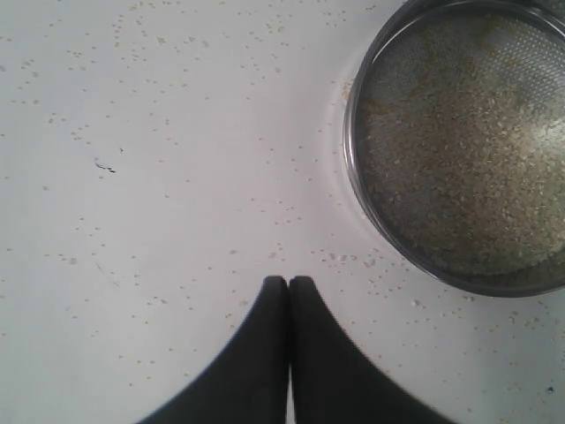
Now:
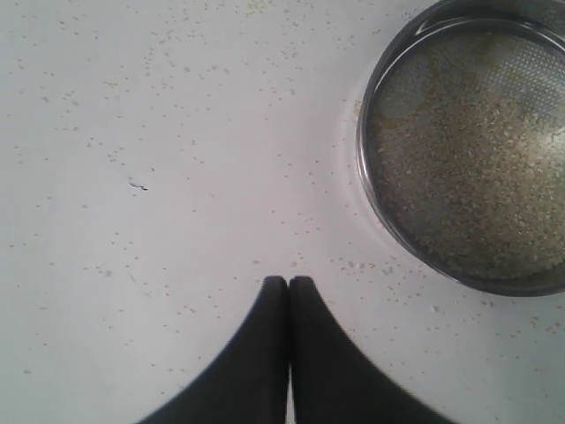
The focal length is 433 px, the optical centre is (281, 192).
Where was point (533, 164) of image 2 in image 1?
[525, 158]
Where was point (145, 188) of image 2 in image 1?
[113, 170]
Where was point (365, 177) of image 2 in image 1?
[352, 166]
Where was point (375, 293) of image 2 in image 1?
[356, 287]
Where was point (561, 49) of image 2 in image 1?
[564, 36]
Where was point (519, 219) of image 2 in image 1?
[507, 214]
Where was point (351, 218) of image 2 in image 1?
[335, 209]
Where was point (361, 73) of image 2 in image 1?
[352, 53]
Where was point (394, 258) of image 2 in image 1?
[377, 251]
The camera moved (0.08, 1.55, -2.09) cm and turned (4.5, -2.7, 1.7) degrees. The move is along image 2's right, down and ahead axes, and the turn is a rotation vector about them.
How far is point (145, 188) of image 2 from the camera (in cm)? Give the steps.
Same point in image 1: (113, 170)
Lens distortion: small
Corrected for the turn = (113, 170) rotated by (-4.5, 2.7, -1.7) degrees = (136, 209)
Shift in y = 209 - 188 = 21 px
Pixels from centre = 209 - 192 = 17 px
Depth = (focal length * move down - pixels from centre * move ahead) / shift = (433 * 1.55 - 17 * (-2.09)) / 21 = (671.15 - (-35.53)) / 21 = 706.68 / 21 = 33.7 cm
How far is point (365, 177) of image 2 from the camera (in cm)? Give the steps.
Same point in image 1: (352, 166)
Lens distortion: small
Corrected for the turn = (352, 166) rotated by (-4.5, 2.7, -1.7) degrees = (373, 198)
Shift in y = 198 - 177 = 21 px
Pixels from centre = 198 - 192 = 6 px
Depth = (focal length * move down - pixels from centre * move ahead) / shift = (433 * 1.55 - 6 * (-2.09)) / 21 = (671.15 - (-12.54)) / 21 = 683.69 / 21 = 32.6 cm
